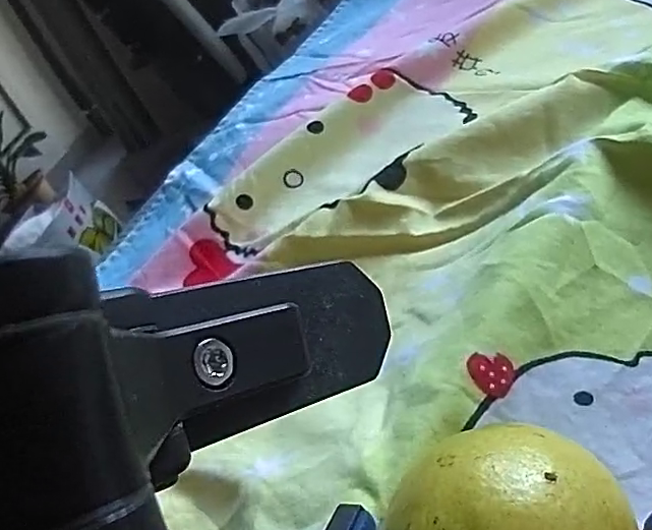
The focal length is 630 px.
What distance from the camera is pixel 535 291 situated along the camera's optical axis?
0.166 metres

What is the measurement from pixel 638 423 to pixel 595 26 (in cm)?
26.6

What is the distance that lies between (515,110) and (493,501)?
0.647 ft

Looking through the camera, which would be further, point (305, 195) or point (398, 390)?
point (305, 195)

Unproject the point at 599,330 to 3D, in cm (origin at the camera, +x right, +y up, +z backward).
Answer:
(7.5, -1.7, -16.1)

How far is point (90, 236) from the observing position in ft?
3.179

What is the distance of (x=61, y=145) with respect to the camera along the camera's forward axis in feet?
7.352

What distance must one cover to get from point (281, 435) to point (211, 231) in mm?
148

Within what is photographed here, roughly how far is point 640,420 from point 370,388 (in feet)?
0.276

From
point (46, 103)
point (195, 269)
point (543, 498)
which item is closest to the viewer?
point (543, 498)

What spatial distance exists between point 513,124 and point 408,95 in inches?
4.06

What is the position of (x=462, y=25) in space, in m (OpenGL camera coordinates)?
(0.073, 0.145, -0.353)

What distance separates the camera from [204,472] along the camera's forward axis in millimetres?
211

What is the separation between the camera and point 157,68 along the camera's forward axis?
131.6cm

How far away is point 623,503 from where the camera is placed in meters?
0.100

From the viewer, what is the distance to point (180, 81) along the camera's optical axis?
133.0cm

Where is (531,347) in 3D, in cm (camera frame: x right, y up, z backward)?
(5.4, -2.2, -15.9)

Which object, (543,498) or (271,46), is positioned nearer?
(543,498)

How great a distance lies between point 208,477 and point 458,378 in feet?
0.336

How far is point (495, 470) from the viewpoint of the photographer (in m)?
0.104

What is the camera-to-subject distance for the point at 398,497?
116 millimetres

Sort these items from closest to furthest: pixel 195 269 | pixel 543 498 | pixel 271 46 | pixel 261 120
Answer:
pixel 543 498
pixel 195 269
pixel 261 120
pixel 271 46

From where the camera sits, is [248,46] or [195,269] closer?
[195,269]
